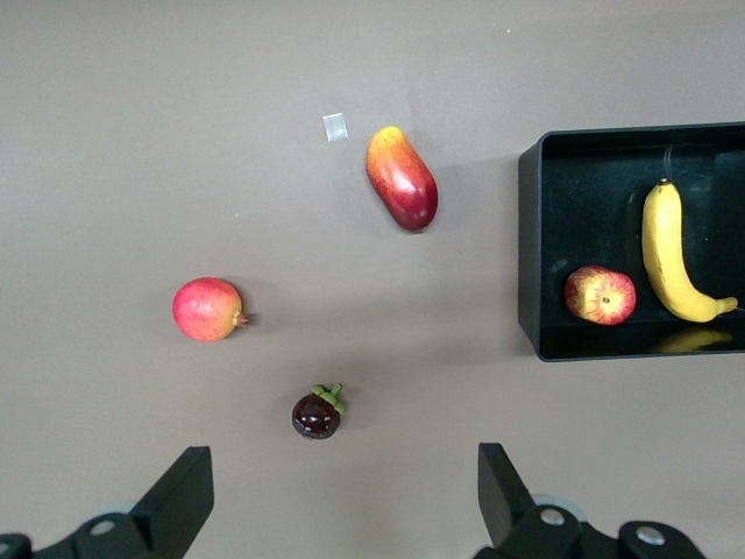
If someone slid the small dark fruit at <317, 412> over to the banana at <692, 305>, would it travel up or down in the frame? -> up
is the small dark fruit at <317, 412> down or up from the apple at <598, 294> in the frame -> down
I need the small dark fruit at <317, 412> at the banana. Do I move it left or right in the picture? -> right
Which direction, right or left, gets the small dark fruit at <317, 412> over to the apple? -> right
